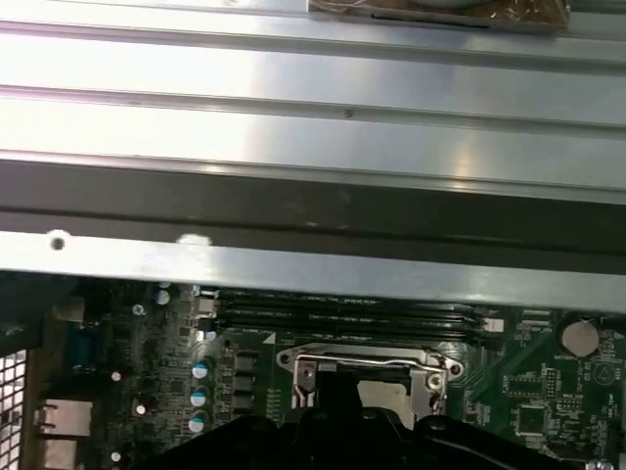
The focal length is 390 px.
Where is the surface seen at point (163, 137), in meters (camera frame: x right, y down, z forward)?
(-0.092, -0.064, 0.243)

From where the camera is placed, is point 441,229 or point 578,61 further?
point 578,61

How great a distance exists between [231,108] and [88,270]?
198 millimetres

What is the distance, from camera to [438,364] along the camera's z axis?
0.212m

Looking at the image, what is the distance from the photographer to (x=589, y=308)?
66mm

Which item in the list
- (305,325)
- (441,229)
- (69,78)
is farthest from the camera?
(69,78)

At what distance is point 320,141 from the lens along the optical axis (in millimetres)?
246

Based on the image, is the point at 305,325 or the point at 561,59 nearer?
the point at 305,325

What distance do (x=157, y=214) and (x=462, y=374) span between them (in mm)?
201

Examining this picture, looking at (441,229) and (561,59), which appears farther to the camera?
(561,59)

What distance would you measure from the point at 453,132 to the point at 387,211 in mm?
208

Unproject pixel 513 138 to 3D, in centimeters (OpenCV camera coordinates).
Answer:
(12.9, -6.4, 24.7)

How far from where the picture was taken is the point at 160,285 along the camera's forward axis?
20.6cm

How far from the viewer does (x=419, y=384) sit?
0.207 metres

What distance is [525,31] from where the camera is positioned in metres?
0.240

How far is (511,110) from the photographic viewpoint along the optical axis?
0.799 feet

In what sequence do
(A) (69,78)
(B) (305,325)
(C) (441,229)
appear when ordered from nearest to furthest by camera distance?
(C) (441,229)
(B) (305,325)
(A) (69,78)

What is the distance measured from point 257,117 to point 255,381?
0.516ft

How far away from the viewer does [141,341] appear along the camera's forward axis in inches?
8.37

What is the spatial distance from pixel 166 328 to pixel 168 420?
0.166 feet

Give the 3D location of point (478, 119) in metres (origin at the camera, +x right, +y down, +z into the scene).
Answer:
(0.107, -0.076, 0.245)

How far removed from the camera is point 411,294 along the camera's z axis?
0.065m

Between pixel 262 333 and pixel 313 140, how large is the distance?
122mm
